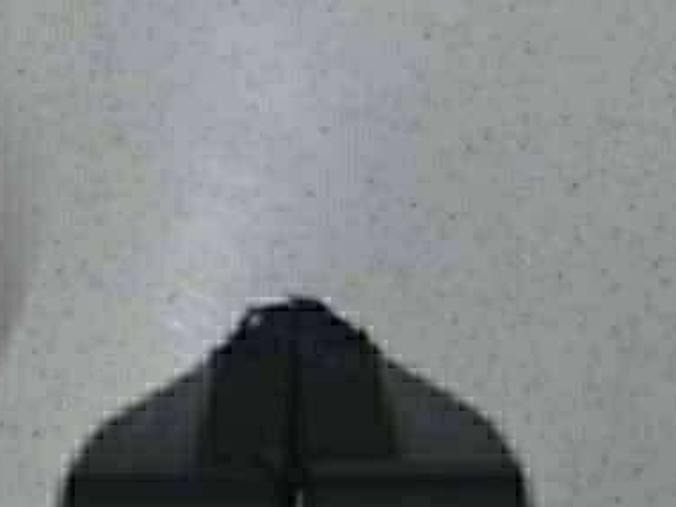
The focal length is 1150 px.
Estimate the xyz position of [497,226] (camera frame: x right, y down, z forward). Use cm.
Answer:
(4.8, -0.8, 34.8)

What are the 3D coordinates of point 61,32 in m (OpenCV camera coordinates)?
(-0.092, -0.074, 0.381)

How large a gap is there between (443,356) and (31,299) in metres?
0.13

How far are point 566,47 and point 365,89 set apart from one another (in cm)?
6.4

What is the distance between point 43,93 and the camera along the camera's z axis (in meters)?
0.38

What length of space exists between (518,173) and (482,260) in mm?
29

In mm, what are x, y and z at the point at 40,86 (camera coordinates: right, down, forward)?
(-99, -56, 379)

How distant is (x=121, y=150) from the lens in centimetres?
37.1

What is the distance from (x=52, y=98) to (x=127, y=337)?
8.4cm

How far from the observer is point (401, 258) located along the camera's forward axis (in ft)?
1.15

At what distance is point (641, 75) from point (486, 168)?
55 mm

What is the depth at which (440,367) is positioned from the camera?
1.129ft

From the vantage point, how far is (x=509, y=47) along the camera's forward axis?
35.8 centimetres

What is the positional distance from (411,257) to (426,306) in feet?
0.05

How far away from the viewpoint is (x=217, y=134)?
367mm

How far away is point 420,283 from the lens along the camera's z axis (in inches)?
13.74

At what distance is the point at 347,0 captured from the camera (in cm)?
36.9

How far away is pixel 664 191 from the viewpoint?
1.122 ft
